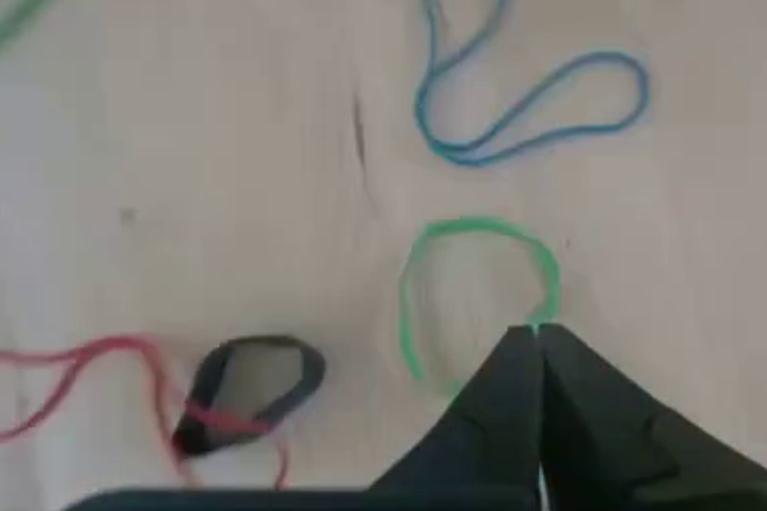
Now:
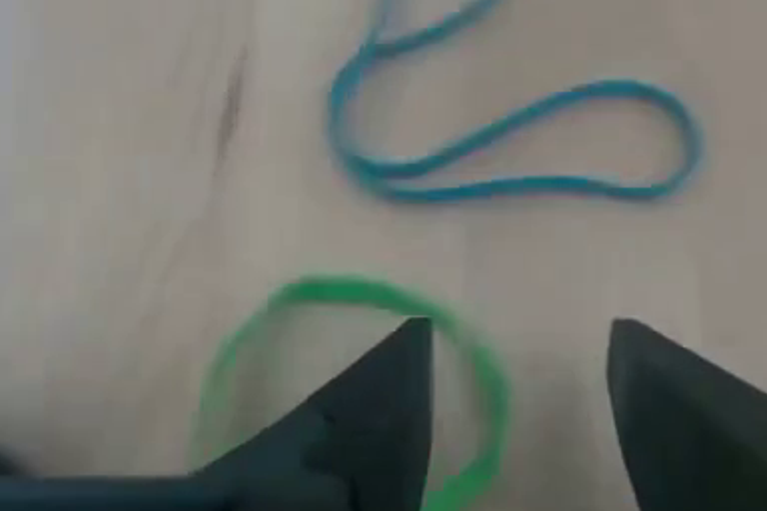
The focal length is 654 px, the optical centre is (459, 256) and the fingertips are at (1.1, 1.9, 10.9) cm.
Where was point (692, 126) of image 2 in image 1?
[644, 74]
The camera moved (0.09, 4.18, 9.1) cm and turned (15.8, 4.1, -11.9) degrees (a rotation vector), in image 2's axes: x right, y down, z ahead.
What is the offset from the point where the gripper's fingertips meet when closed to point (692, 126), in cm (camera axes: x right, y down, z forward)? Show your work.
In image 1: (644, 74)
Lens distortion: small
Without the rotation = (644, 74) rotated by (-15.8, -4.1, 11.9) degrees = (603, 294)
Parallax in y = 294 - 126 = 168 px
Pixels from centre = 294 - 256 = 38 px
Depth = (focal length * move down - pixels from centre * move ahead) / parallax = (654 * 4.18 - 38 * 9.1) / 168 = (2733.72 - 345.8) / 168 = 2387.92 / 168 = 14.2 cm
Right of the camera = (x - centre x) * depth / focal length = (692 - 459) * 14.2 / 654 = 5.1 cm
Down from the camera = (y - centre y) * depth / focal length = (126 - 256) * 14.2 / 654 = -2.8 cm
From the fingertips = (right, down, depth) - fingertips = (5.1, -2.8, 14.2) - (1.1, 1.9, 10.9) = (4.0, -4.7, 3.3) cm
Between the fingers? no
